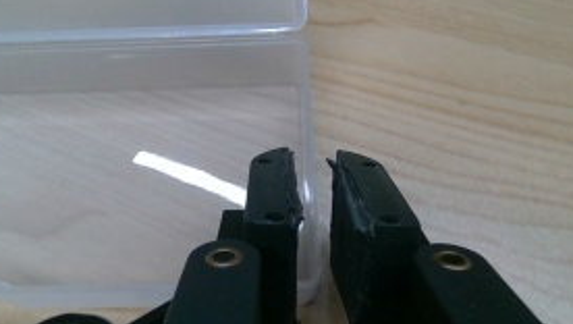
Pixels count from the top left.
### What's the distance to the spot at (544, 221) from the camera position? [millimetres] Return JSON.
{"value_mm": 120}

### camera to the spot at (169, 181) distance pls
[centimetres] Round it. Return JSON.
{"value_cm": 12}

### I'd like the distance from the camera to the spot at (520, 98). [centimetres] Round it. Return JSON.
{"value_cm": 14}

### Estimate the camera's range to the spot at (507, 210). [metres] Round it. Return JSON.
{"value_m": 0.12}

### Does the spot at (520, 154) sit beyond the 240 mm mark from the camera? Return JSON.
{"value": false}

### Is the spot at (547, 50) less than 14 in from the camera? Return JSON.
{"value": true}

